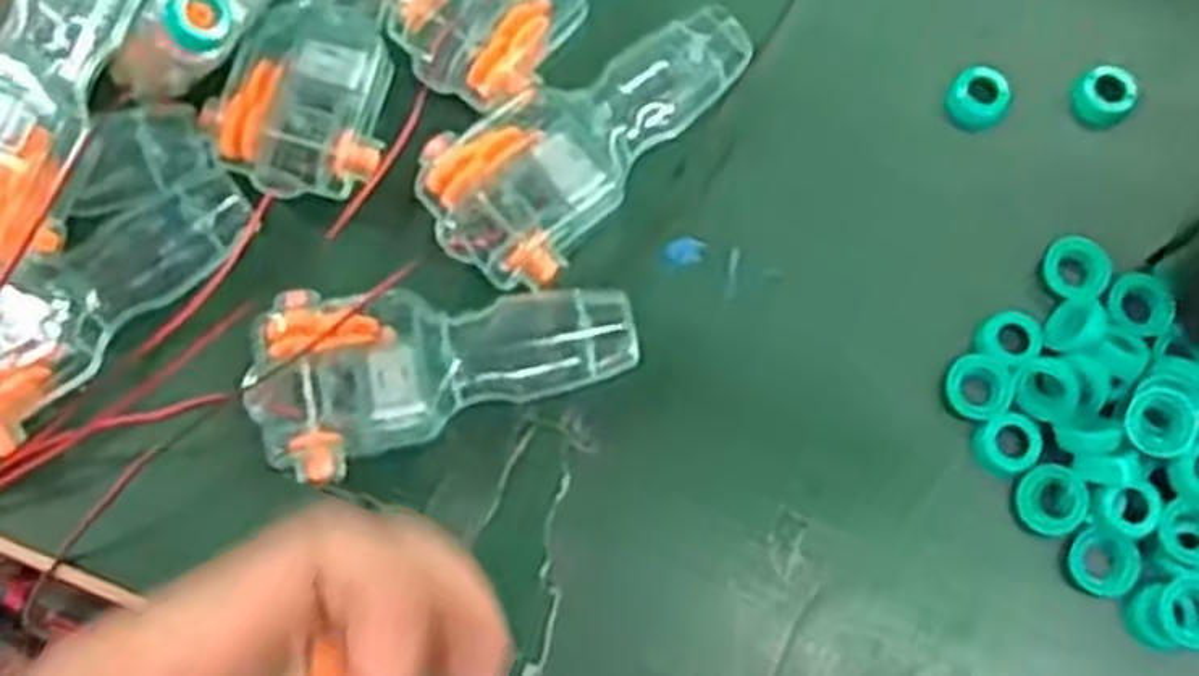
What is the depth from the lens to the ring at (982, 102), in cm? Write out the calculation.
Opposite edges: (944, 97), (1012, 97)
Real size across the line of sight ≈ 2.5 cm
Size in the image = 1012 − 944 = 68 px
Focal length ≈ 1260 px
Depth = focal length × real size ÷ size in the image = 1260 × 2.5 ÷ 68 = 46.3 cm
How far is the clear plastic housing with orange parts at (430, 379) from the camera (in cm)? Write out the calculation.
Opposite edges: (249, 367), (637, 364)
Real size across the line of sight ≈ 12.9 cm
Size in the image = √((637 − 249)² + (367 − 364)²) = 388 px
Depth = focal length × real size ÷ size in the image = 1260 × 12.9 ÷ 388 = 41.9 cm
